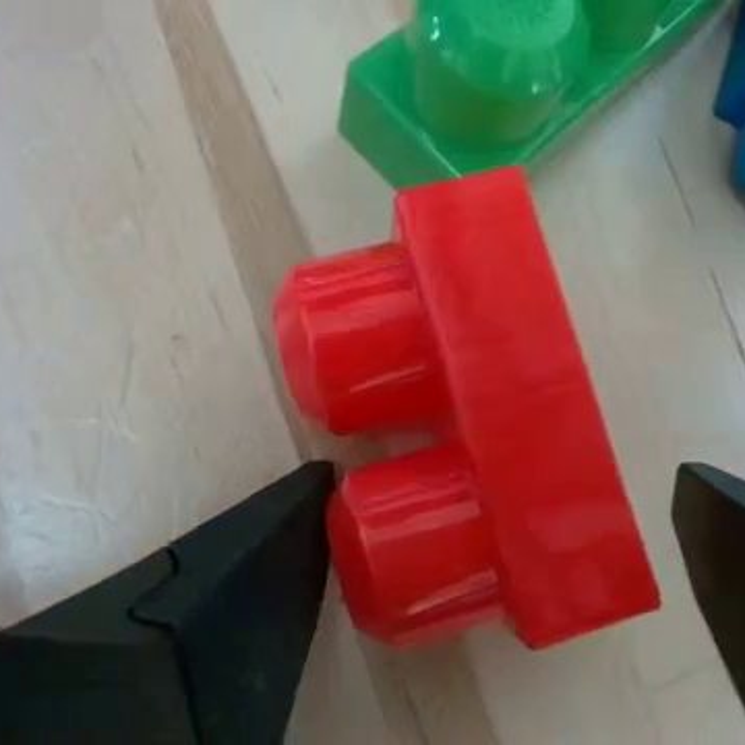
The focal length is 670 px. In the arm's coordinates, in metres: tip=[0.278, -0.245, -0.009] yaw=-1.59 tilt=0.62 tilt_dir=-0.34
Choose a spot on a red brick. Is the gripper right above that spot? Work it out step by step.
Red brick: pixel (499, 373)
Going straight down, the gripper lands at: (515, 495)
Offset right in the image ≈ -0.011 m
Offset up in the image ≈ 0.013 m
Image right, in the arm's axes = (cos(yaw), sin(yaw)) = (cos(-1.59), sin(-1.59)) = (-0.019, -1.000)
Image up, in the arm's axes = (-sin(yaw), cos(yaw)) = (1.000, -0.019)
Move = offset right × image right + offset up × image up = -0.011 × (-0.019, -1.000) + 0.013 × (1.000, -0.019) = (0.013, 0.011) m
New position = tip + move = (0.278, -0.245) + (0.013, 0.011) = (0.291, -0.234) m
Length of the move = √(0.013² + 0.011²) = 0.017 m
Lined up (within 0.02 m)? 0.017 < 0.02, so yes
